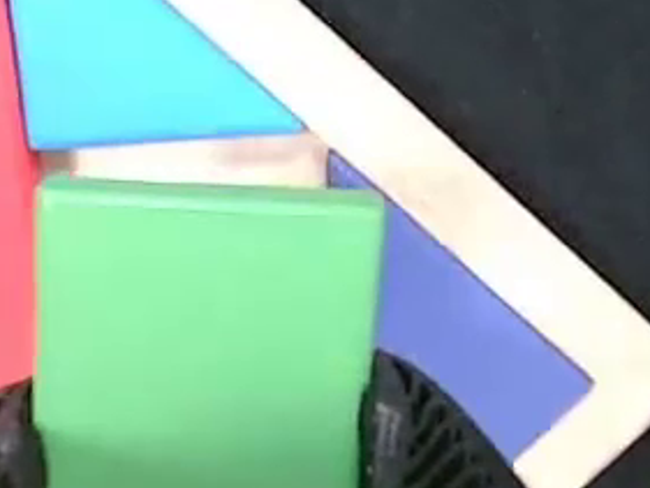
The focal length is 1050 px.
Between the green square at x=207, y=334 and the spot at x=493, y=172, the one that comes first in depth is the green square at x=207, y=334.
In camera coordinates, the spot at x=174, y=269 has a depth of 118 mm.
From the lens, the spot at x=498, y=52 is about 143 mm away.
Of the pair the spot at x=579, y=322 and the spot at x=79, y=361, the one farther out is the spot at x=579, y=322.
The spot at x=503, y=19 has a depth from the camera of 142 mm.
